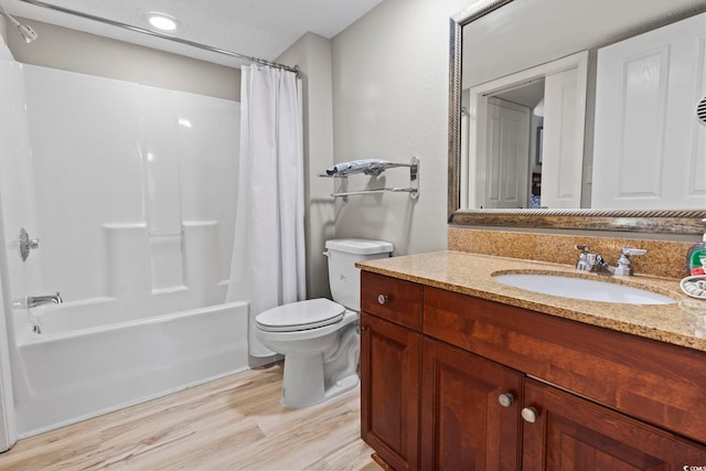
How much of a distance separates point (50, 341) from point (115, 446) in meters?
0.57

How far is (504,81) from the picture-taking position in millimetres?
1356

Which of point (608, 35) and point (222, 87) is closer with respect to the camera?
point (608, 35)

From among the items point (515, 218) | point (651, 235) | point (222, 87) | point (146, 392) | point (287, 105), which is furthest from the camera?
point (222, 87)

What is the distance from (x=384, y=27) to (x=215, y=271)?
210 centimetres

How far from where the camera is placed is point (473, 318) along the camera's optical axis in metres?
0.90

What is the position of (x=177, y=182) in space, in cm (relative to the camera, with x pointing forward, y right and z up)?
(249, -131, 40)

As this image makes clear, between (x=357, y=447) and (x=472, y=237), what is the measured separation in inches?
41.3

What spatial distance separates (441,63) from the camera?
1563 millimetres

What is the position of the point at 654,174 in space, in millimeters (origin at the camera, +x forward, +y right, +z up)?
(998, 904, 182)

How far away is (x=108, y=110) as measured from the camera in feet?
7.30

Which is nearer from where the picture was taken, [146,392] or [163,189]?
[146,392]

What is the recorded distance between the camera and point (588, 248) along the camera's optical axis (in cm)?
113

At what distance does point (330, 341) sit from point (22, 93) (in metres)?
2.29

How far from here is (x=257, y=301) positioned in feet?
6.86

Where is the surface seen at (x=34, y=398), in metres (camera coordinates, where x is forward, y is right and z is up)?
(1.54, -1.47, -0.75)

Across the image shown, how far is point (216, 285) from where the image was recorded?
267 cm

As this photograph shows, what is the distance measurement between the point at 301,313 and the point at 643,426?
1.42m

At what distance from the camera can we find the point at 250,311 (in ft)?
6.94

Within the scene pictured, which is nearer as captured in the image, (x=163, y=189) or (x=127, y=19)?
(x=127, y=19)

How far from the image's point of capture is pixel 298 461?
137cm

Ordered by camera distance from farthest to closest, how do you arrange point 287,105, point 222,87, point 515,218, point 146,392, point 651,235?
point 222,87 > point 287,105 > point 146,392 > point 515,218 > point 651,235

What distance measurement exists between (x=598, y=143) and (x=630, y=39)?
31 centimetres
